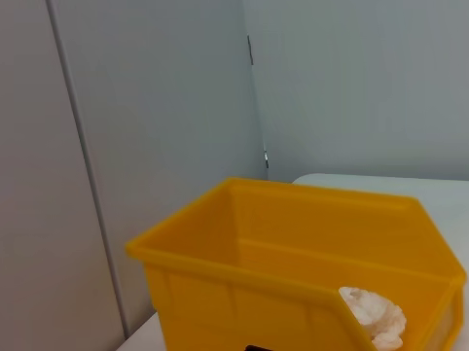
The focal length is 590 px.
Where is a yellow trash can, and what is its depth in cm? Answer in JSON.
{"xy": [244, 274], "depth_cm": 39.1}
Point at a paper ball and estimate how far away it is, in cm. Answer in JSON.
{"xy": [372, 314], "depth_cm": 45.8}
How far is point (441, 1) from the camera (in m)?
0.742
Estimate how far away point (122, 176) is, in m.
0.567
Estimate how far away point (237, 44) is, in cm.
82.3
